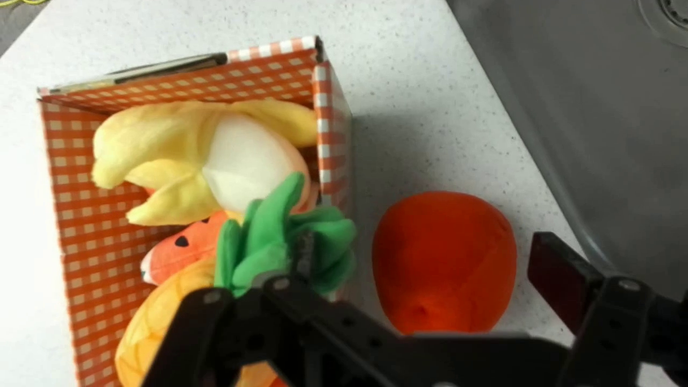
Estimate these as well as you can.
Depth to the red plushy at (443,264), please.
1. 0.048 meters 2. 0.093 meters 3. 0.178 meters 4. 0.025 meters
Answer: 3. 0.178 meters
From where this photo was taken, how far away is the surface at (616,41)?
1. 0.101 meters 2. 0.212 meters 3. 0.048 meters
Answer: 2. 0.212 meters
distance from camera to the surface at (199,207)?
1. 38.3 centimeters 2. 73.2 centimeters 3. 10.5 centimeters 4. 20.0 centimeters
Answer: 4. 20.0 centimeters
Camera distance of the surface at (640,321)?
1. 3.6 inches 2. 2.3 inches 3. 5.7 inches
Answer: 1. 3.6 inches
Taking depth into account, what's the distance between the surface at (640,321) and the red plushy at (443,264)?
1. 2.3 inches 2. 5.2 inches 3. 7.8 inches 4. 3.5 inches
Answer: 4. 3.5 inches
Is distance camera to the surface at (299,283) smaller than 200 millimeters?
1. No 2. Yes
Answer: 2. Yes
